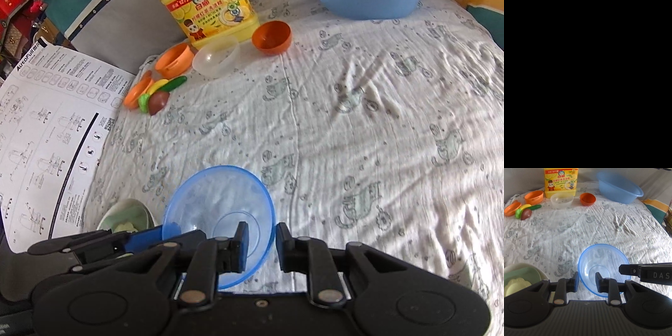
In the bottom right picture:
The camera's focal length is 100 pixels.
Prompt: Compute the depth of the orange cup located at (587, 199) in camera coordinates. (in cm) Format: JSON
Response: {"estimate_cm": 36.5}

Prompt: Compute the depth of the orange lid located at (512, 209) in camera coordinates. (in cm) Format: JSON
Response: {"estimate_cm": 30.7}

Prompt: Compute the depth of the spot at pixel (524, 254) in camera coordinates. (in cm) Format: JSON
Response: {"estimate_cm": 22.0}

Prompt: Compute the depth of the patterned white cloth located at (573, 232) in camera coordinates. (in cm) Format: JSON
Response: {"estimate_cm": 28.3}

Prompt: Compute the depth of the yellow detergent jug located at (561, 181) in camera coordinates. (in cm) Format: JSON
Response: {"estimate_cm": 31.3}

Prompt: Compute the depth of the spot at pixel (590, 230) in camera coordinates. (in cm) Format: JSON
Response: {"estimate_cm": 29.8}

